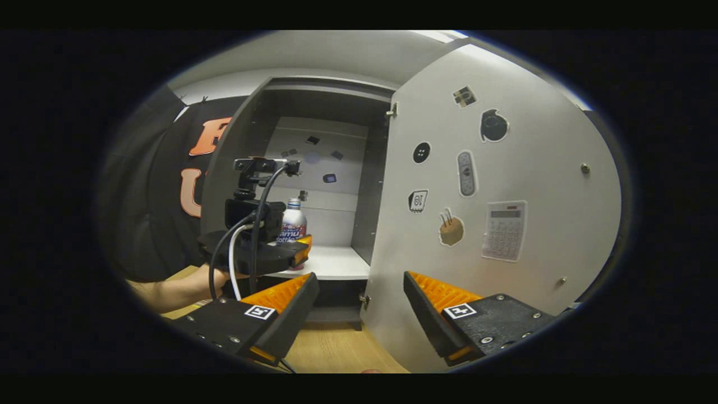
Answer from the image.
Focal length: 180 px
[request] What's the z-distance of the grey open cabinet at pixel [291, 101] from the camera?
A: 762 mm
B: 283 mm
C: 464 mm
D: 173 mm
[reply] C
[request] whether the point at [354, 134] is farther from the viewer than the point at [488, 292]
A: No
B: Yes
[reply] B
[request] From the point at [337, 163], how far is the grey open cabinet at pixel [291, 101]?
A: 156 mm
B: 320 mm
[reply] B
[request] Distance of the point at [389, 91] from the lens?
A: 889 mm
B: 3598 mm
C: 442 mm
D: 1788 mm
[reply] C
[request] Could you estimate how far the point at [343, 128] is from the camera?
A: 310 mm
B: 1452 mm
C: 671 mm
[reply] C
[request] Camera-to-point at [337, 163] range?
A: 939 mm
B: 665 mm
C: 471 mm
[reply] B
[request] What's the camera depth reading for the point at [443, 186]?
A: 710 mm
B: 199 mm
C: 1342 mm
D: 375 mm
[reply] B
[request] What's the range from the camera to the point at [272, 112]?
A: 313 mm
B: 498 mm
C: 793 mm
D: 1263 mm
[reply] B
